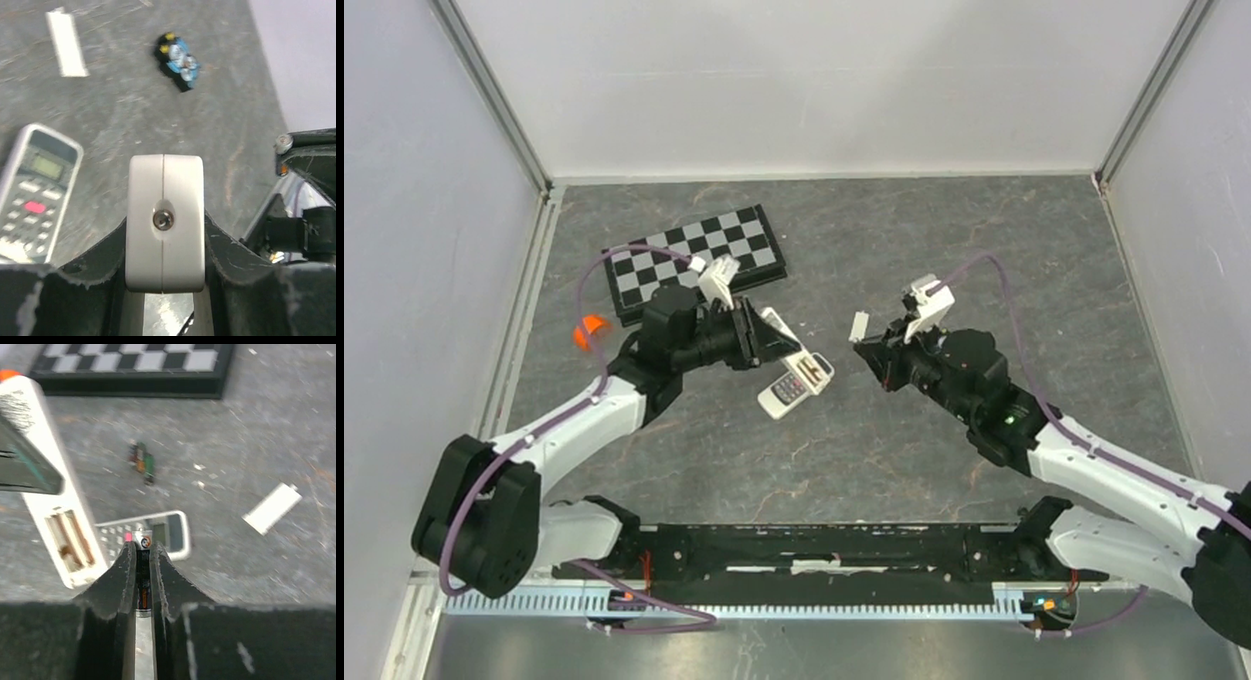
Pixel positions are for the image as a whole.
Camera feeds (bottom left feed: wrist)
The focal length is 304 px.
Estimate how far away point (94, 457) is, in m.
0.42
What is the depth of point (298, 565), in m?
0.29
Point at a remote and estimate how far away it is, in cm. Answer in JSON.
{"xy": [51, 455], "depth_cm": 20.0}
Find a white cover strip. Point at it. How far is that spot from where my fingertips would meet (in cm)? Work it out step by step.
Where the fingertips would meet: pixel (144, 547), depth ≈ 15.0 cm
White cover strip: pixel (271, 508), depth ≈ 32.5 cm
Forward = object depth - fingertip depth = 32.5 - 15.0 = 17.5 cm
Right of the fingertips ≈ 13.5 cm
Down from the fingertips ≈ -2.1 cm
Distance = √(forward² + right² + down²) = √(17.5² + 13.5² + (-2.1)²) = 22.2 cm
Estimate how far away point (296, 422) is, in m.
0.36
